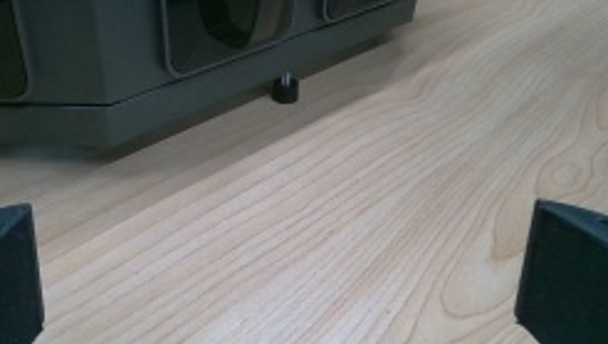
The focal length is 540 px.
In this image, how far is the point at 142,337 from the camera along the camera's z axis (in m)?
0.18

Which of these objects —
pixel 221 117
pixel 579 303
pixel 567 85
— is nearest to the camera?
pixel 579 303

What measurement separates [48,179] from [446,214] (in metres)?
0.19

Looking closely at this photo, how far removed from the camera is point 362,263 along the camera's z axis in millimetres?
228

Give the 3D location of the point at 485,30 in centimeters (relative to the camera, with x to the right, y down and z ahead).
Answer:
(15.3, -12.1, 49.6)

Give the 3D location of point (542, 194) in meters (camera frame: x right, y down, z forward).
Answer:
(0.117, 0.012, 0.287)

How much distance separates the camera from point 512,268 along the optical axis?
0.24 metres

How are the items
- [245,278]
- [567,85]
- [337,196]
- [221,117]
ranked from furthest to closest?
1. [567,85]
2. [221,117]
3. [337,196]
4. [245,278]

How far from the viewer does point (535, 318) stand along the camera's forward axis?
10.2cm

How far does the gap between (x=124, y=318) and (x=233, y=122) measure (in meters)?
0.15

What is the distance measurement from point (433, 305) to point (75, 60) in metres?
0.17

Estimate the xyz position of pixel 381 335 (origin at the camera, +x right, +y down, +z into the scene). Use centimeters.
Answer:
(2.7, 5.9, 19.8)

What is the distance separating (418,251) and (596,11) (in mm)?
459

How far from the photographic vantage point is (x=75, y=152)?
0.27 metres

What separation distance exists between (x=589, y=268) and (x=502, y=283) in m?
0.15

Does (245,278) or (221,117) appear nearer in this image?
(245,278)

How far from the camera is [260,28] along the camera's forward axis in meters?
0.26

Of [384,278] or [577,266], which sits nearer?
[577,266]

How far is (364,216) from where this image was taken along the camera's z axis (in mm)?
254

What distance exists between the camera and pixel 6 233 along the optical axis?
7.9 centimetres

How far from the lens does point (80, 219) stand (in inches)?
8.80

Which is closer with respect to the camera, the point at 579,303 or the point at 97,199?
the point at 579,303

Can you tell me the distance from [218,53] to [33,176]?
0.357 ft
